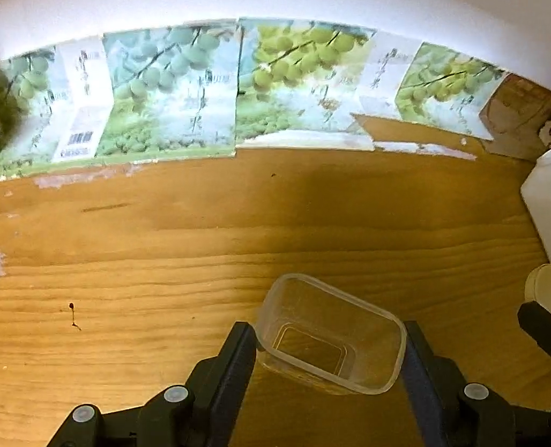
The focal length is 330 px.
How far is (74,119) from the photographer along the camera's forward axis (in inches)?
13.39

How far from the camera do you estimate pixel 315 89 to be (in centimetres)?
39.0

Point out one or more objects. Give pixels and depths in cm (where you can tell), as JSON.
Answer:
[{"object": "wooden table", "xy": [161, 272], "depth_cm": 25.2}, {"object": "clear plastic container", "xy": [330, 334]}]

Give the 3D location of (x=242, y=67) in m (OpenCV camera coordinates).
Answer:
(-0.043, -0.182, 0.355)

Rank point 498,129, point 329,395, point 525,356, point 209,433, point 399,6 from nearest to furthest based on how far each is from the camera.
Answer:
point 209,433
point 329,395
point 525,356
point 399,6
point 498,129

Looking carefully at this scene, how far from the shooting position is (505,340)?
24.0 cm

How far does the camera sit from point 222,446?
0.069 metres

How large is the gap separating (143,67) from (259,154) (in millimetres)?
179

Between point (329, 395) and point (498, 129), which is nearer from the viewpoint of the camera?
point (329, 395)

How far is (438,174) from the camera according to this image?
34.7 cm

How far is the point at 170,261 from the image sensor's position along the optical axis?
25.7 centimetres

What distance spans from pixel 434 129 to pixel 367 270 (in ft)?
0.824

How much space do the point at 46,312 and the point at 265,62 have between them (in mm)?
339

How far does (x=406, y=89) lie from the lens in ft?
1.290

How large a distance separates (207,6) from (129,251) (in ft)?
0.820

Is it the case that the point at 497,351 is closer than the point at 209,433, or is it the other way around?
the point at 209,433

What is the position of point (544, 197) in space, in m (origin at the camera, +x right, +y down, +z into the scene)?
(0.322, -0.038, 0.300)

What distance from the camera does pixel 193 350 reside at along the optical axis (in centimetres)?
22.1
